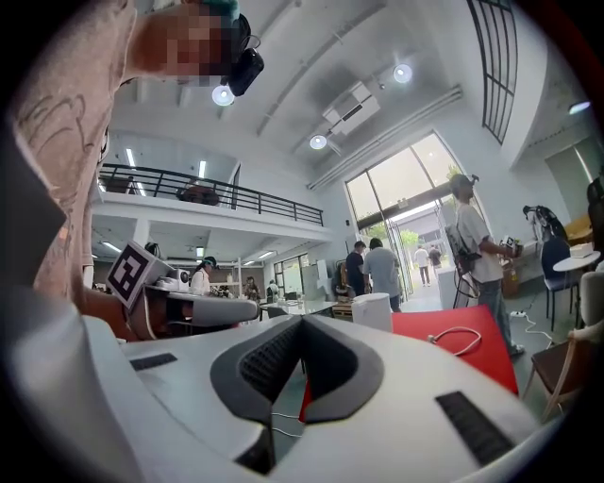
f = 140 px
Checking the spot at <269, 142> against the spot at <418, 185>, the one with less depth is the spot at <418, 185>.
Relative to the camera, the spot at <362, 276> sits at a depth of 6.8 ft.
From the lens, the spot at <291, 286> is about 17.6 ft away.
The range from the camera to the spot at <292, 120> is 10.7 ft.
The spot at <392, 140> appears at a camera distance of 9.7 ft.
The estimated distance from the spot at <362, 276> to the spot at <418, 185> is 9.2 ft.
